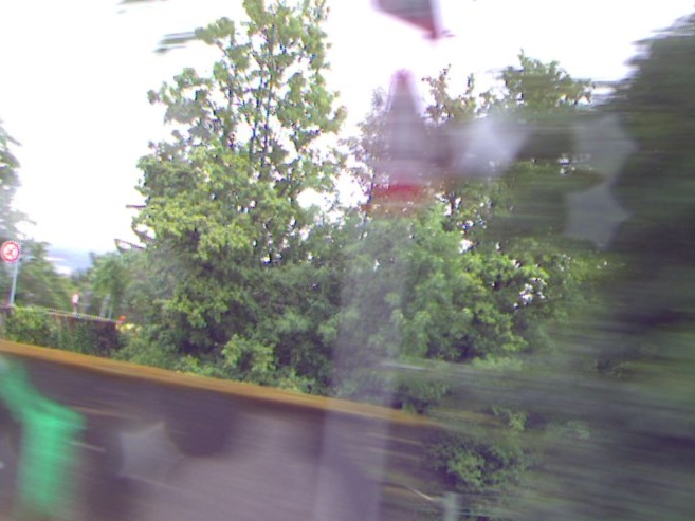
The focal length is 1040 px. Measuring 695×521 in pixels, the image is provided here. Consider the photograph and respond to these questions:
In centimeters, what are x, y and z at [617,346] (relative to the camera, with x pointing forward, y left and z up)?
(549, -144, -44)

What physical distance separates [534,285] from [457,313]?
1290 centimetres

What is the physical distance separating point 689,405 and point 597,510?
59.5 inches

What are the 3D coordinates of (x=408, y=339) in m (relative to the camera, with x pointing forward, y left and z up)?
(28.49, -1.70, -2.12)

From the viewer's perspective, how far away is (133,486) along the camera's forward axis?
222 inches

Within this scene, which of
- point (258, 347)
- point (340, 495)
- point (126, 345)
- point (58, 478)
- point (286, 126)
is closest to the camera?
point (340, 495)

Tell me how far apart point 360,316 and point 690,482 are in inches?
963

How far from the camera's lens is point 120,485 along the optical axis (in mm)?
5690

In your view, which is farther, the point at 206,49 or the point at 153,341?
the point at 153,341

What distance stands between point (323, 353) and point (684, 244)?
30203 mm

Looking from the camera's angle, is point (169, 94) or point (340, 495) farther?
point (169, 94)

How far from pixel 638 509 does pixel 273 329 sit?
25.7 m

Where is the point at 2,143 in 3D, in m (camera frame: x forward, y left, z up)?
(49.15, 15.88, 5.14)

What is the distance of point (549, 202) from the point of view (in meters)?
6.03

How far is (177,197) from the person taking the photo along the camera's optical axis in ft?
102

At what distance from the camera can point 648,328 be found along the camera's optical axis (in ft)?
18.9

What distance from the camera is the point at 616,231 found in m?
4.98

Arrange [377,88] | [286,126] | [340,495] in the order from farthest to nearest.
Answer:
1. [286,126]
2. [340,495]
3. [377,88]

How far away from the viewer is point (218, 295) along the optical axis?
2971cm

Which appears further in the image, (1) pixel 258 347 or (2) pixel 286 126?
(2) pixel 286 126

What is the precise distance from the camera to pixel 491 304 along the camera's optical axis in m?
32.1

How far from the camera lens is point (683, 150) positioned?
5195 mm

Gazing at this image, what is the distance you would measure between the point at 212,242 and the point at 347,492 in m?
23.9
